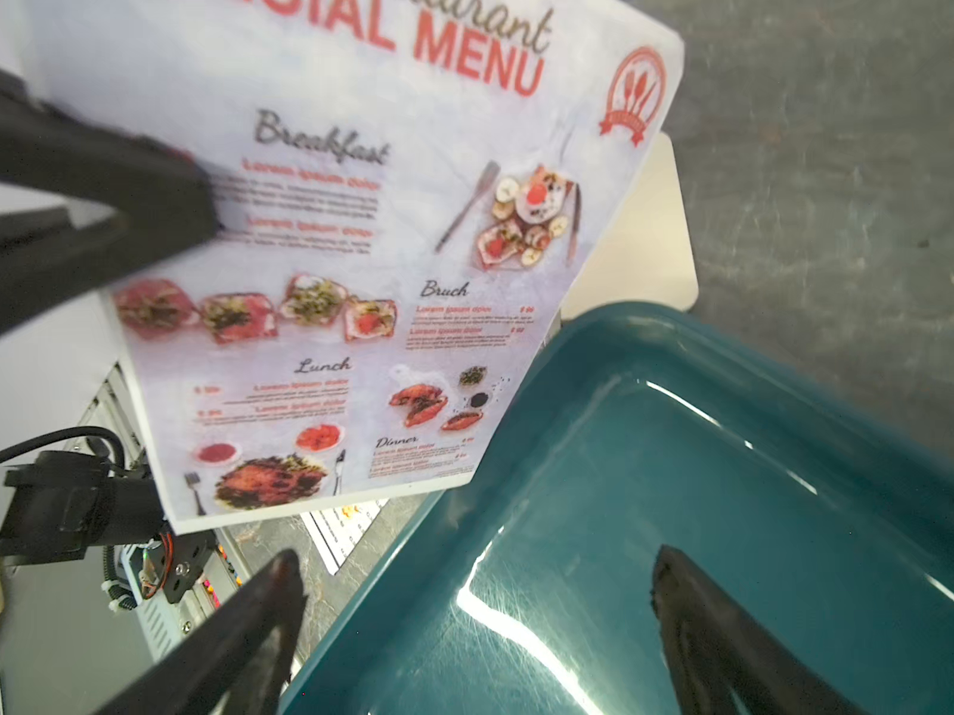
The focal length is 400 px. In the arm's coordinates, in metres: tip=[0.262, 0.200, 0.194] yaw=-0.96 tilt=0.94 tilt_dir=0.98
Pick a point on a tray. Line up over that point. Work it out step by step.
Tray: pixel (660, 438)
Going straight down, the gripper lands at: (608, 544)
Offset right in the image: about 0.039 m
Offset up in the image: about 0.057 m
Image right, in the arm's axes = (cos(yaw), sin(yaw)) = (cos(-0.96), sin(-0.96)) = (0.574, -0.819)
Image up, in the arm's axes = (-sin(yaw), cos(yaw)) = (0.819, 0.574)
Move = offset right * image right + offset up * image up = 0.039 * (0.574, -0.819) + 0.057 * (0.819, 0.574) = (0.069, 0.001) m
New position = tip + move = (0.262, 0.200) + (0.069, 0.001) = (0.331, 0.201) m
Distance to move = sqrt(0.069^2 + 0.001^2) = 0.069 m
Lined up before the move (within 0.02 m)? 0.069 >= 0.02, so no
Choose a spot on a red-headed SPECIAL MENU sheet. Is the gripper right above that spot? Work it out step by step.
Red-headed SPECIAL MENU sheet: pixel (418, 142)
Going straight down, the gripper lands at: (608, 544)
Offset right in the image: about -0.002 m
Offset up in the image: about 0.099 m
Image right, in the arm's axes = (cos(yaw), sin(yaw)) = (cos(-0.96), sin(-0.96)) = (0.574, -0.819)
Image up, in the arm's axes = (-sin(yaw), cos(yaw)) = (0.819, 0.574)
Move = offset right * image right + offset up * image up = -0.002 * (0.574, -0.819) + 0.099 * (0.819, 0.574) = (0.080, 0.058) m
New position = tip + move = (0.262, 0.200) + (0.080, 0.058) = (0.342, 0.258) m
Distance to move = sqrt(0.080^2 + 0.058^2) = 0.099 m
Lined up (within 0.02 m)? 0.099 >= 0.02, so no
